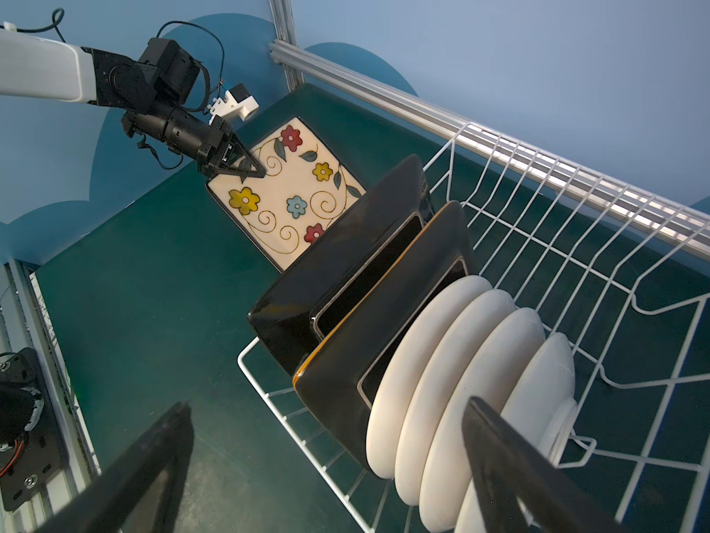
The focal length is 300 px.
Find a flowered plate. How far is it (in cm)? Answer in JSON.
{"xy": [284, 208], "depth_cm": 49.9}
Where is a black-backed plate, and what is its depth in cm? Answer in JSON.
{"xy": [337, 378], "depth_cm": 21.1}
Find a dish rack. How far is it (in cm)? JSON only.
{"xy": [636, 313], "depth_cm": 38.1}
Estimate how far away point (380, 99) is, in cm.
58.9
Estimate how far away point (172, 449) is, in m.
0.083
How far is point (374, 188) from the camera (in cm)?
26.3
